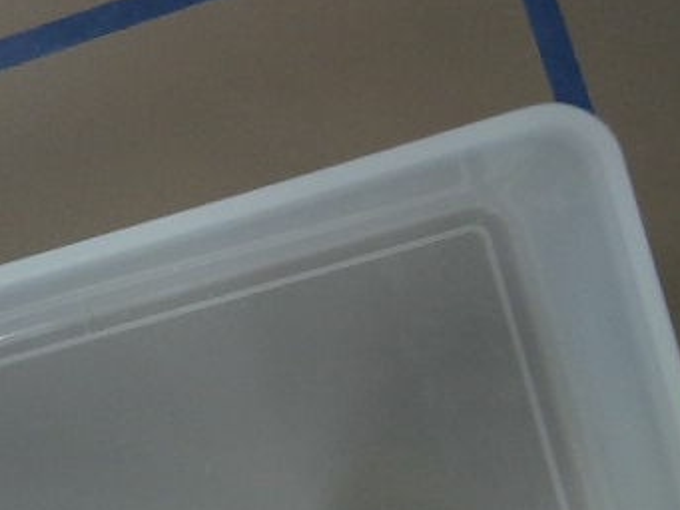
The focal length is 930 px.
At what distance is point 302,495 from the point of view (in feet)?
1.00

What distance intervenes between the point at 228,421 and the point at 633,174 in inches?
6.22

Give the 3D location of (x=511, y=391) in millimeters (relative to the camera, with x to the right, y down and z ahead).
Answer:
(55, 44, 305)

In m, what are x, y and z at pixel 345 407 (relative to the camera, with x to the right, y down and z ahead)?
(0.002, 0.050, 0.307)

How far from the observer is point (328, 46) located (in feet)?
1.05

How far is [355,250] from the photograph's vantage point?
1.016 feet

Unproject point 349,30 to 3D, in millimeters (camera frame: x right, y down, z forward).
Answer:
(3, -78, 319)

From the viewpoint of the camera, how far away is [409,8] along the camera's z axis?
31.9cm

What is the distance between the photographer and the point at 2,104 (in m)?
0.32

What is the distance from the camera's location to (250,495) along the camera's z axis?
0.31 metres

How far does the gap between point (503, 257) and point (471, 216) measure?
17mm

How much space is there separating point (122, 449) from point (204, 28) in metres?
0.15

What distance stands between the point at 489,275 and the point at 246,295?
0.08 metres

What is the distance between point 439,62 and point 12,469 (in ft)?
0.66

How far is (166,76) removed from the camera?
12.61 inches

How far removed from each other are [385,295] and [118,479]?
10.8 centimetres

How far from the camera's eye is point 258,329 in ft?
1.02

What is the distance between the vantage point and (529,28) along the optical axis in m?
0.32
